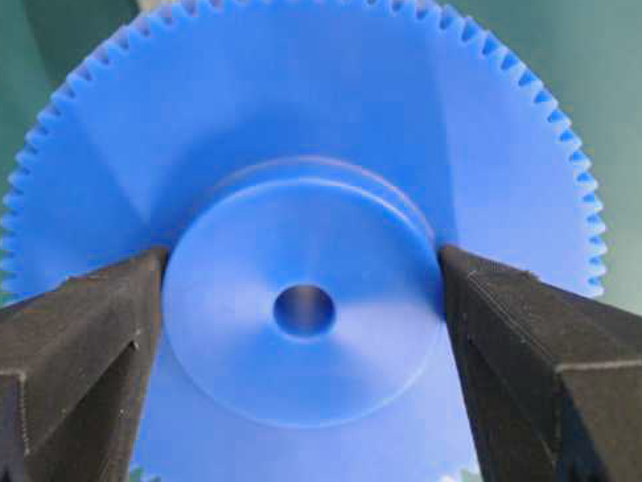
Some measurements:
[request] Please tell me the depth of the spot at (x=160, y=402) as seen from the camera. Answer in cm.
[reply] About 17.5 cm.
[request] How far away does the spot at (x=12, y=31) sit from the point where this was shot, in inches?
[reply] About 10.7 in.
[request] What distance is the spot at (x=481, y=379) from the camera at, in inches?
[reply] About 5.4 in.
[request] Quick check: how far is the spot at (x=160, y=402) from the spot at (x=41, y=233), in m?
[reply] About 0.042 m.
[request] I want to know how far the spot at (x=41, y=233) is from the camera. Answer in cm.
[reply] About 16.7 cm.
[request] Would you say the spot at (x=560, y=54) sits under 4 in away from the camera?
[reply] No.
